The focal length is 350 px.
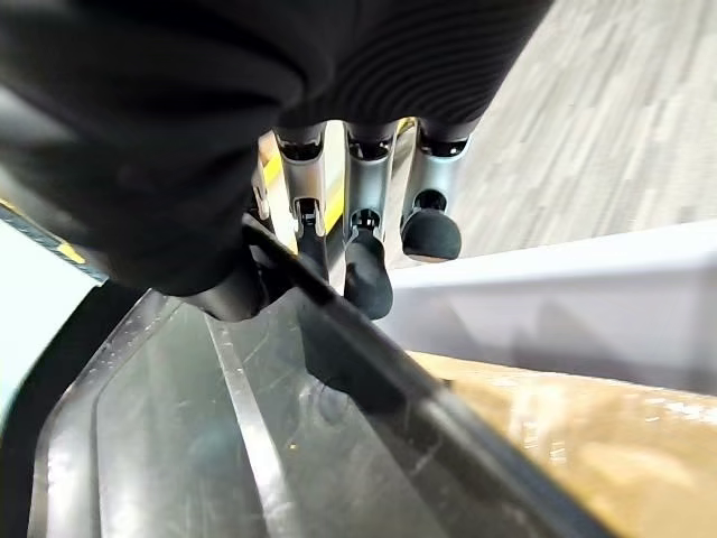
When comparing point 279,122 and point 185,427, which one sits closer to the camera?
point 279,122

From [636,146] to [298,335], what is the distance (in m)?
1.070

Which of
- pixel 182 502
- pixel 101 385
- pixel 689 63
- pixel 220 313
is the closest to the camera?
pixel 220 313

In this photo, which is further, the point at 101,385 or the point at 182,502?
the point at 101,385

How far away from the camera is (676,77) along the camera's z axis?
2.882 feet

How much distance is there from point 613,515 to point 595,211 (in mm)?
864

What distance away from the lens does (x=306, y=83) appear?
0.059 meters

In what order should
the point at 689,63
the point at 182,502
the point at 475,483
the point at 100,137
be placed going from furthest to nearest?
the point at 689,63 > the point at 182,502 > the point at 475,483 > the point at 100,137

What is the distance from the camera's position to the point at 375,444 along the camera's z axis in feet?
0.298

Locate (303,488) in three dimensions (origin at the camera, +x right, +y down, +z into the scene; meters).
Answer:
(-0.012, 0.065, 0.114)

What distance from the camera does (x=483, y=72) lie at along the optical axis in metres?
0.071

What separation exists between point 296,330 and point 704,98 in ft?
3.971

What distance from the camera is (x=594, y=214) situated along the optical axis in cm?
79.4

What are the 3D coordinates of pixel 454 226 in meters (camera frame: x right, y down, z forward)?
(0.043, -0.023, 0.136)

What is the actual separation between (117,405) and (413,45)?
22.7 cm

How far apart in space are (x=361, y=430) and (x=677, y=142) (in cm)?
108.6

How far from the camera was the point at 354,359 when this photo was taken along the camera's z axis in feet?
0.310

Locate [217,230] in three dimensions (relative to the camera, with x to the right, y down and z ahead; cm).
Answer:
(-2.4, -1.1, 7.0)

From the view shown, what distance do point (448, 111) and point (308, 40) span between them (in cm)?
4.5

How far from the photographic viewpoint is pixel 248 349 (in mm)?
137

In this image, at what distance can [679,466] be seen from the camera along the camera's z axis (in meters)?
0.122

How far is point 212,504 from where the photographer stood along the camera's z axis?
0.132 meters

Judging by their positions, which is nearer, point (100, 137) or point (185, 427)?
point (100, 137)
